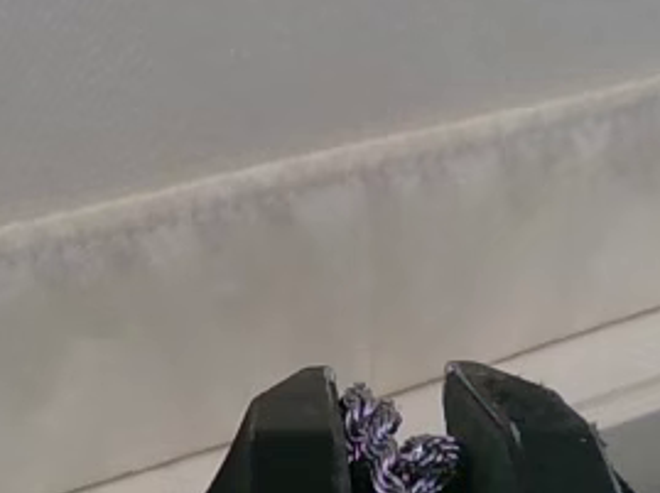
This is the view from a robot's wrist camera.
> Which one is closer up, point <619, 364> or point <101, 442>?
A. point <101, 442>
B. point <619, 364>
A
> How much distance lies between point <92, 347> and point <599, 194>, point to point?
A. 9.6 cm
B. 4.7 cm
A
> how far away is point <87, 457> from the camera in this shot
A. 74.5 cm
B. 16.2 cm
C. 7.6 cm
D. 34.8 cm
B
> Who's closer to the camera, point <92, 347> or point <599, 194>?
A. point <92, 347>
B. point <599, 194>
A
> How far apart, point to point, are point <87, 457> and point <199, 452>? (in cm)
2.0 cm.
